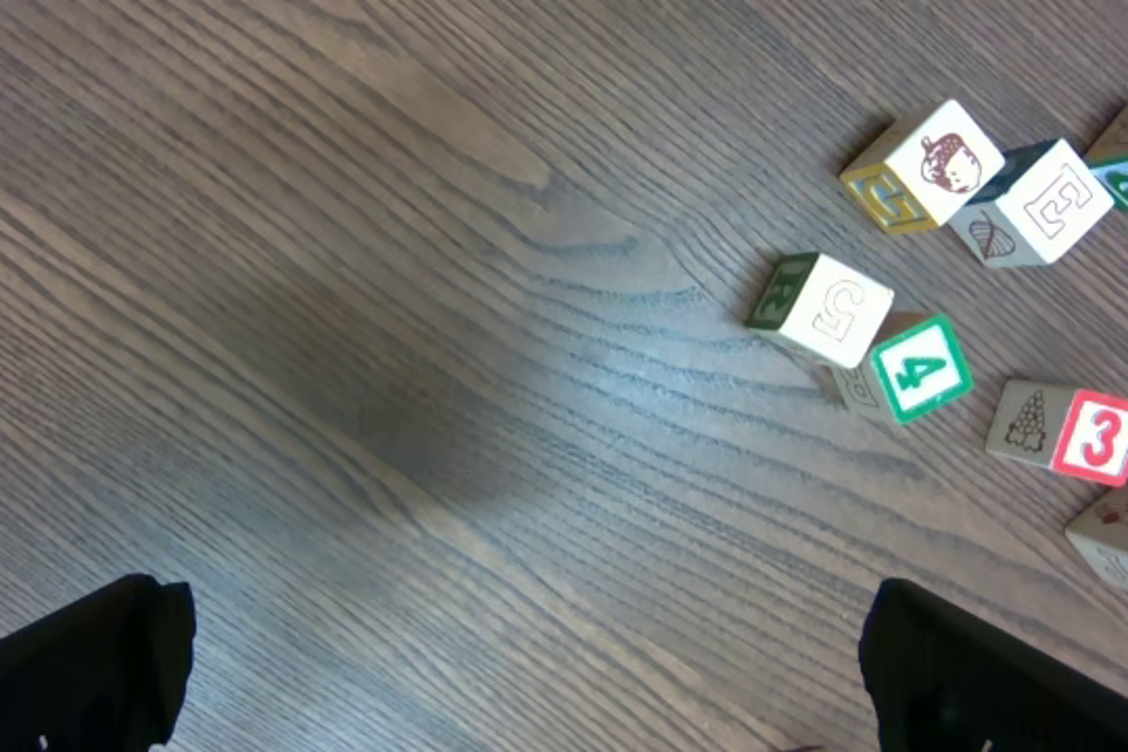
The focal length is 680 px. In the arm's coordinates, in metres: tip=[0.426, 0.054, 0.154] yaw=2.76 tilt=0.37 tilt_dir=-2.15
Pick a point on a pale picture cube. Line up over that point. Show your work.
Pale picture cube: pixel (1045, 201)
Spot straight below the gripper: (465, 429)
Error right in the image ≈ 0.192 m
Error up in the image ≈ 0.083 m
Image right, in the arm's axes = (cos(yaw), sin(yaw)) = (cos(2.76), sin(2.76)) = (-0.928, 0.372)
Image up, in the arm's axes = (-sin(yaw), cos(yaw)) = (-0.372, -0.928)
Move = error right · image right + error up · image up = 0.192 · (-0.928, 0.372) + 0.083 · (-0.372, -0.928) = (-0.209, -0.006) m
Goal = tip + move = (0.426, 0.054) + (-0.209, -0.006) = (0.217, 0.048) m
Length of the move = √((-0.209)² + (-0.006)²) = 0.209 m
Lined up to begin with (within 0.02 m)? 0.209 ≥ 0.02, so no
